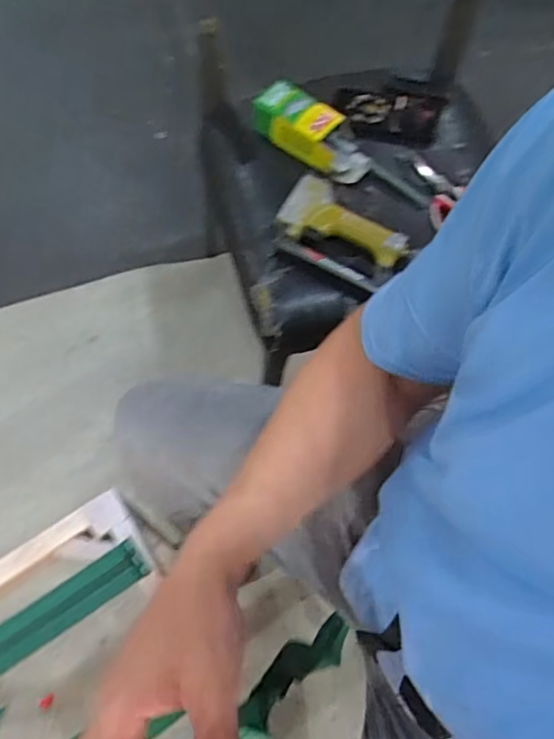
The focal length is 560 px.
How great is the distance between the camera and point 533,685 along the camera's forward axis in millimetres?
265

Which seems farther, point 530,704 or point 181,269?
point 181,269

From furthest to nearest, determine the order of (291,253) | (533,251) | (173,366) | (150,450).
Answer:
(173,366), (291,253), (150,450), (533,251)

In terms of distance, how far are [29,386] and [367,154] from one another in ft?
2.607

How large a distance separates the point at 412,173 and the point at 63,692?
1026 millimetres

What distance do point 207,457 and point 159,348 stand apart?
2.285ft

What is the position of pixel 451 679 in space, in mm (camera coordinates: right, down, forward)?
(103, 184, 333)

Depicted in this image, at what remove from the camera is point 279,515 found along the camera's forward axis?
0.390 meters

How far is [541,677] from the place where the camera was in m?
0.261

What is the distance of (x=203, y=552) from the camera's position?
0.353 m

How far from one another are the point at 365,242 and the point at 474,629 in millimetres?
553

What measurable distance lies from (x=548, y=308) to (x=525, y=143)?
0.290ft

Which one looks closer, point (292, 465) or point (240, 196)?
point (292, 465)

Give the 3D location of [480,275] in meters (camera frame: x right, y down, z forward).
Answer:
(0.112, -0.052, 0.309)

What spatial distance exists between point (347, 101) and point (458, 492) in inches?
30.22

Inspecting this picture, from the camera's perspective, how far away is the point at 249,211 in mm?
830

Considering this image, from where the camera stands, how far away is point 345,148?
2.739 ft

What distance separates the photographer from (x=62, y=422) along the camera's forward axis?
1123 millimetres

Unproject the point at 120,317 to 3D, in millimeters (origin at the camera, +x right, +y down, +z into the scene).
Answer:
(-349, -115, 1253)

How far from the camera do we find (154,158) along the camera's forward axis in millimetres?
1491

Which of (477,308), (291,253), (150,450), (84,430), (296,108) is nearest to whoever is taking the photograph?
(477,308)

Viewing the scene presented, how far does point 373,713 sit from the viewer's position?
525 mm

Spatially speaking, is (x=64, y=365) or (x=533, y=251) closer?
(x=533, y=251)
